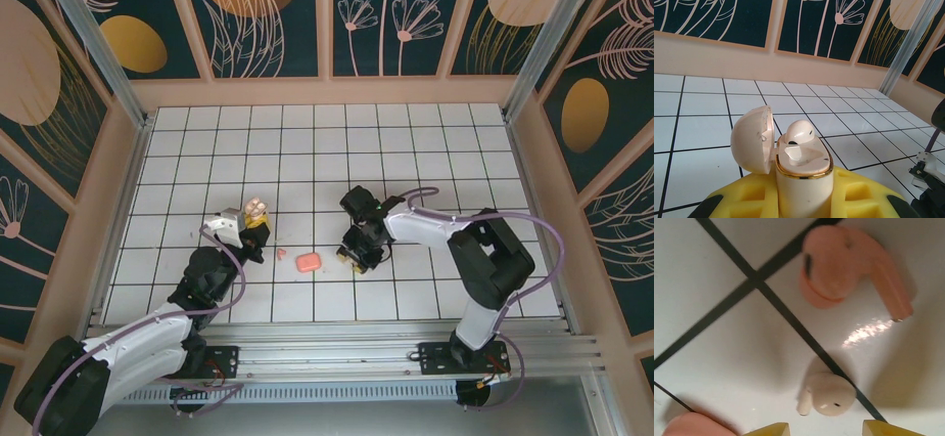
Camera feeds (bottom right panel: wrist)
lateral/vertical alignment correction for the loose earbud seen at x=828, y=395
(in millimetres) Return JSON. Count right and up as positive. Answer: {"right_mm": 1, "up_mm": 19}
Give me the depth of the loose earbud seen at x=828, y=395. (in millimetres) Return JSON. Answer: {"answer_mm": 84}
